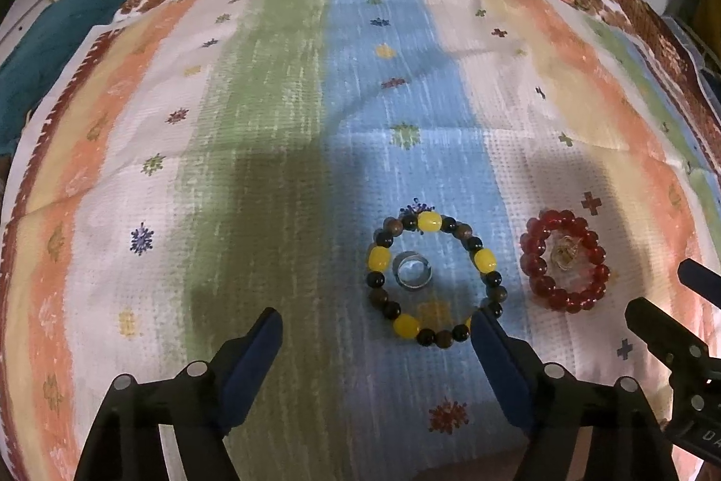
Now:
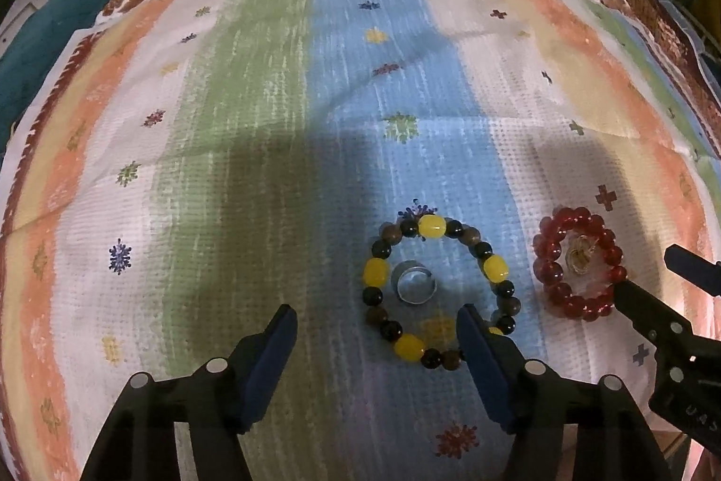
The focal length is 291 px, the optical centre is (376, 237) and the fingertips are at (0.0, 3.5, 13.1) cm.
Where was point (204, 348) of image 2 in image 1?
[221, 320]
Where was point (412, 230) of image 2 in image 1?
[412, 224]
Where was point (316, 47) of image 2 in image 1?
[331, 59]
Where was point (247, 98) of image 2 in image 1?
[267, 103]
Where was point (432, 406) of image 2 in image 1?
[426, 381]
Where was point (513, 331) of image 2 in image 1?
[500, 316]
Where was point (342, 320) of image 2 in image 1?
[348, 300]
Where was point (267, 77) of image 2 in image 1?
[286, 85]
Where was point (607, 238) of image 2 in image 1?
[591, 239]
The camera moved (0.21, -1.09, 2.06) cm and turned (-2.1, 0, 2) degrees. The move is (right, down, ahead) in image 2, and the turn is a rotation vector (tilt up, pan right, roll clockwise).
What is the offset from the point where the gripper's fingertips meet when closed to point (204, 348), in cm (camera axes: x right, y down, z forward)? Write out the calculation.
Match in image 1: (221, 320)
Lens distortion: too large to triangulate
Depth by eye ≈ 11.8 cm
Right of the camera ≈ -8.5 cm
Down from the camera ≈ 5.5 cm
From the fingertips = (right, down, depth) - fingertips = (-8.5, 5.5, 11.8) - (0.0, 3.5, 13.1) = (-8.5, 2.0, -1.3) cm
Between the fingers? no
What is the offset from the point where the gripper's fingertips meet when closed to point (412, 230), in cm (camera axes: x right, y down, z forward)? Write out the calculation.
Match in image 1: (412, 224)
Lens distortion: small
With the camera's turn undone = (412, 224) rotated by (2.1, 0, -2) degrees = (411, 212)
Shift in y = 212 - 230 = -18 px
Pixels from centre = 212 - 237 = -25 px
Depth = (focal length * move down - pixels from centre * move ahead) / shift = (291 * (-1.09) - (-25) * 2.06) / (-18) = (-317.19 - (-51.5)) / (-18) = -265.69 / (-18) = 14.8 cm
Right of the camera = (x - centre x) * depth / focal length = (412 - 376) * 14.8 / 291 = 1.8 cm
Down from the camera = (y - centre y) * depth / focal length = (230 - 237) * 14.8 / 291 = -0.4 cm
From the fingertips = (right, down, depth) - fingertips = (1.8, -0.4, 14.8) - (0.0, 3.5, 13.1) = (1.8, -3.9, 1.7) cm
Between the fingers? no
